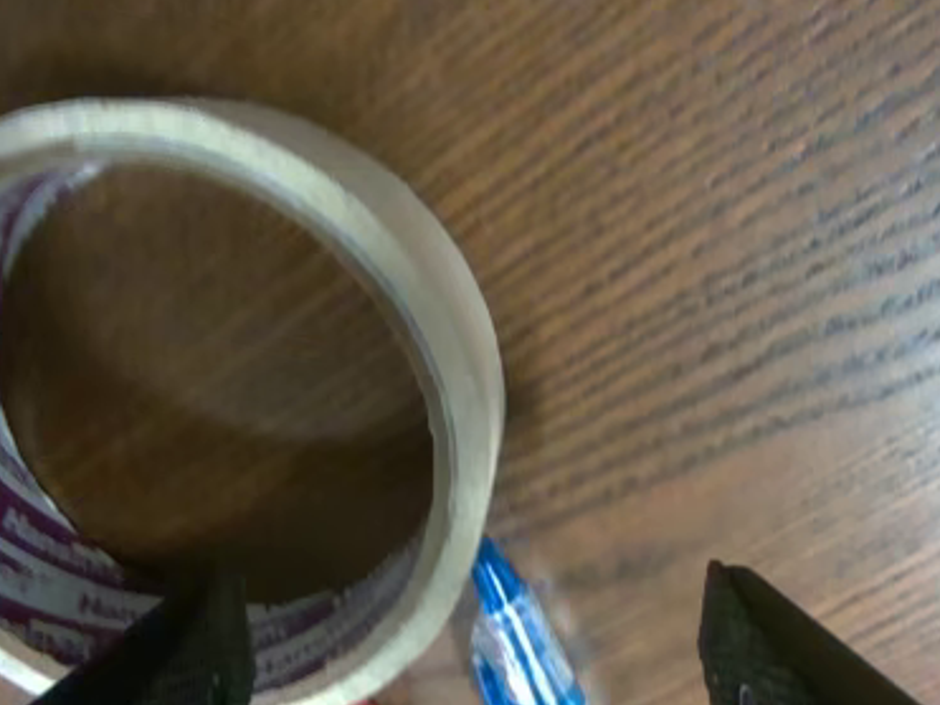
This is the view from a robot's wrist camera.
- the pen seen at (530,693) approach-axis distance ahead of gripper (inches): 0.8
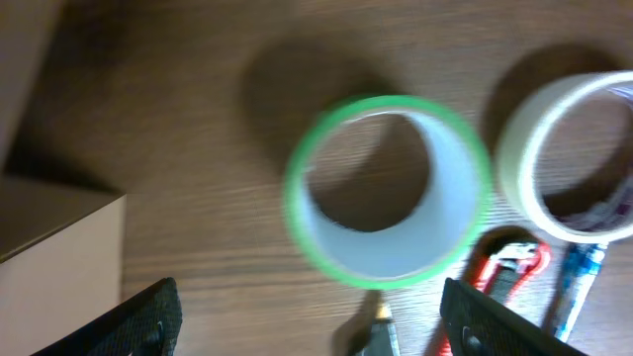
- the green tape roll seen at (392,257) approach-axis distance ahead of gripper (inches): 2.5
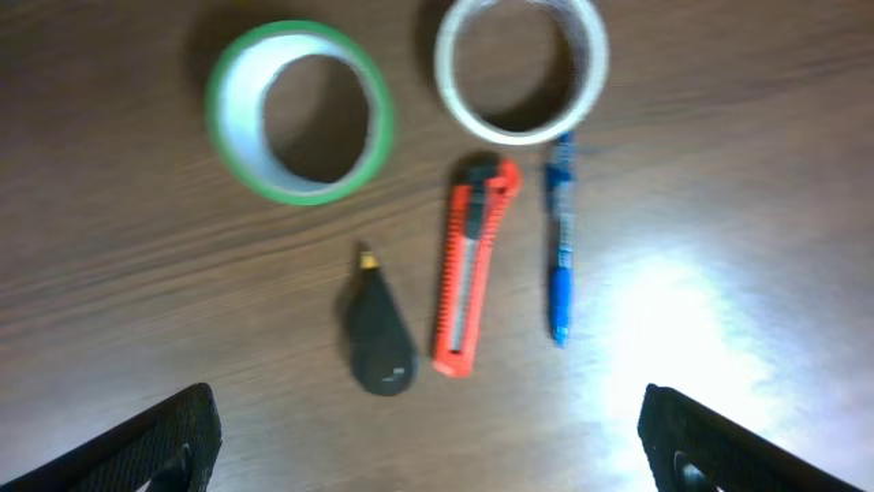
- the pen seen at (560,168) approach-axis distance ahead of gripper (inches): 7.8
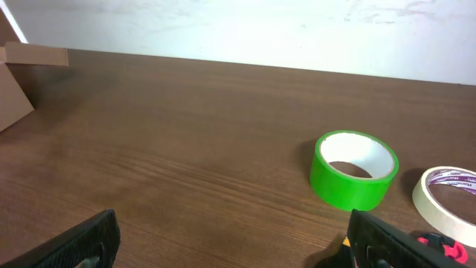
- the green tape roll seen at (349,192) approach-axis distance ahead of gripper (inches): 5.4
